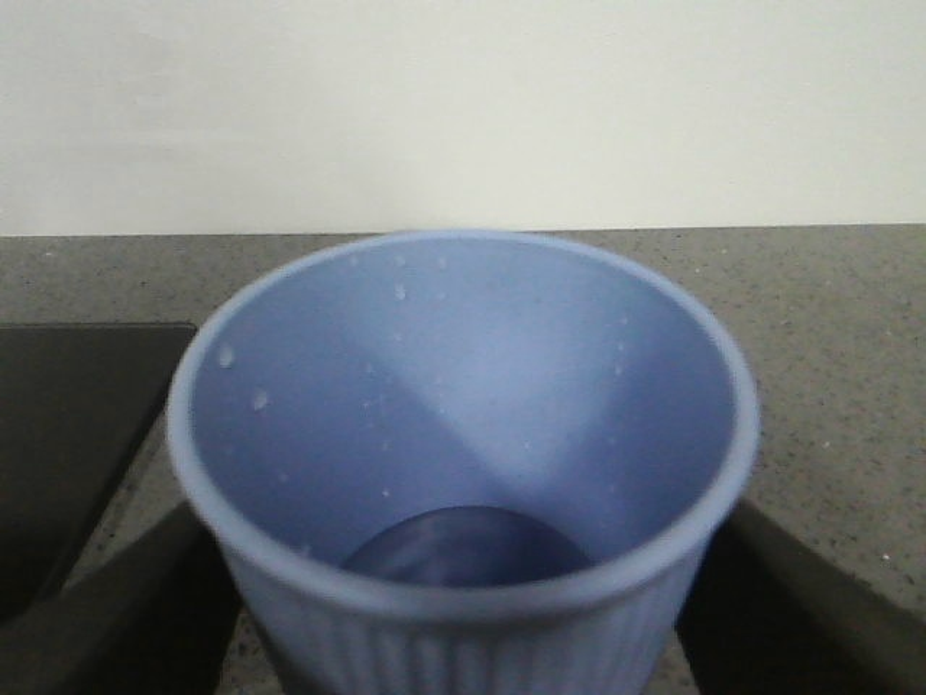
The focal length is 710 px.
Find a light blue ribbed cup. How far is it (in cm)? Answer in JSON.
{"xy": [465, 462], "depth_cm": 14.9}
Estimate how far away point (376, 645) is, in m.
0.071
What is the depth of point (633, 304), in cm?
12.0
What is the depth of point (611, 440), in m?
0.130
